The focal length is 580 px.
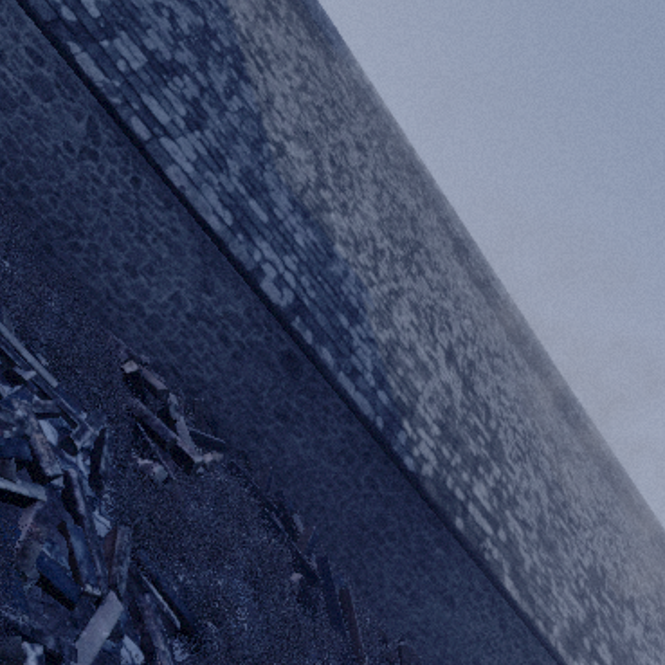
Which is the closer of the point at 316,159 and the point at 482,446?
the point at 316,159

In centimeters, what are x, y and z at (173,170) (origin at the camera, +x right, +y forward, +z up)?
(-275, 948, 282)

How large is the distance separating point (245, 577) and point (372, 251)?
8.07 m

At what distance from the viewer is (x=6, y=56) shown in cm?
828

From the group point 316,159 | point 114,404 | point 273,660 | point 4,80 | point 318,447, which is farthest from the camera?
point 316,159

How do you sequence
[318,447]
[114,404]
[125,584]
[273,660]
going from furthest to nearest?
[318,447] > [114,404] > [273,660] > [125,584]

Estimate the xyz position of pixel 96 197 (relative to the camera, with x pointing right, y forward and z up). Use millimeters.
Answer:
(-4065, 9319, 2338)

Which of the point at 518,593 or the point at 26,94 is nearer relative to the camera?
the point at 26,94

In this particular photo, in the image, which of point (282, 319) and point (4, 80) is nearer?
point (4, 80)

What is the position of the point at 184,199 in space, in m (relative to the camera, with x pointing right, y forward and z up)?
(-2.58, 9.61, 2.34)

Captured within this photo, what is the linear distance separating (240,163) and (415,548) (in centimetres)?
911

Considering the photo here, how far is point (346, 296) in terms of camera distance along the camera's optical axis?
12.5 m

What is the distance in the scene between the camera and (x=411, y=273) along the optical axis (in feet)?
49.9

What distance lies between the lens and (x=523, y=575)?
15118 mm

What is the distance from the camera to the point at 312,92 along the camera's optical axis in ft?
45.3

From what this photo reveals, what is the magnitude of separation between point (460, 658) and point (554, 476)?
6.35 metres

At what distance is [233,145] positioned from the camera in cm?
1092

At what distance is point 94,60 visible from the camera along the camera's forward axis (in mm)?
8718

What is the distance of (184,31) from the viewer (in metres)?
10.7

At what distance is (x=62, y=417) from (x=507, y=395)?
1398 cm

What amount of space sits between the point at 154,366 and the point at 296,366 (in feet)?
8.96

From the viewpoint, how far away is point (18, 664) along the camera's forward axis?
11.8 feet

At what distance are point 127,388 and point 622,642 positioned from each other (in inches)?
680
